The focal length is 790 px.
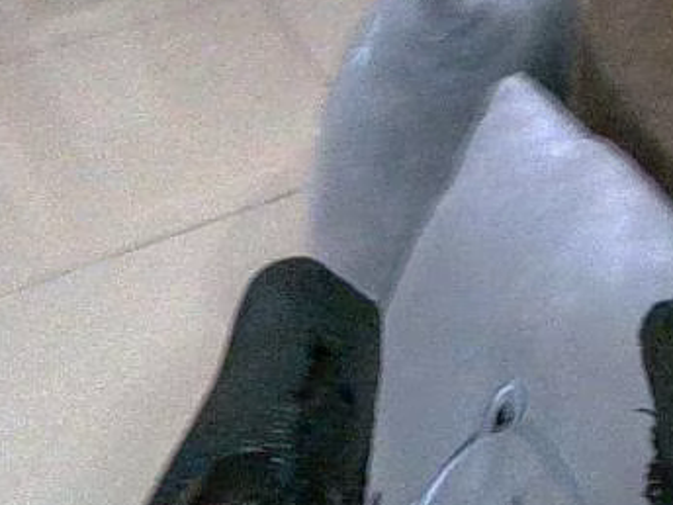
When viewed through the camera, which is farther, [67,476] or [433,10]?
[67,476]

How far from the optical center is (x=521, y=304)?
24.0 cm

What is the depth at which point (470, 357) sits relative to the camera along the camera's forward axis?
24.5 cm

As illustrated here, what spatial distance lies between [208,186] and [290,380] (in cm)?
88.3

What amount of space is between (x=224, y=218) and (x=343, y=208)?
415mm

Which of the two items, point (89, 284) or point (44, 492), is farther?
point (89, 284)

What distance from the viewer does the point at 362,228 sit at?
490mm

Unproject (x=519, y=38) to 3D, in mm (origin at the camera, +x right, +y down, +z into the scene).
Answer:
(92, -108, 390)

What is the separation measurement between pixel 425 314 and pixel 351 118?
0.203 metres

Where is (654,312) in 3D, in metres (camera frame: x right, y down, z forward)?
(0.045, 0.009, 0.109)

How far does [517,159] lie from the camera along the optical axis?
0.300m

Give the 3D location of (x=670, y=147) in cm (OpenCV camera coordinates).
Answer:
(11.9, -3.7, 27.0)

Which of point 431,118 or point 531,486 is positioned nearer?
point 531,486

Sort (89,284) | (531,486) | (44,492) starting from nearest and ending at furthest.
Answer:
(531,486)
(44,492)
(89,284)

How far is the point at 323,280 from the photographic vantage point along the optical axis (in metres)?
0.093

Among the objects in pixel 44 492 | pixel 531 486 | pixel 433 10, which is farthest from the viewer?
pixel 44 492

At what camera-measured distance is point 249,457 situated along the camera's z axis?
6.4 cm

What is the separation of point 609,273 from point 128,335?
2.067ft

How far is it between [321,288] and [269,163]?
87.0 centimetres

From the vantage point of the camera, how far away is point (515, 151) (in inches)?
12.00

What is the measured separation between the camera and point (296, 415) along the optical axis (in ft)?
0.225

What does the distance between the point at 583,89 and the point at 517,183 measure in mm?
85

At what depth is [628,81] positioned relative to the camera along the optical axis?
29.8 centimetres
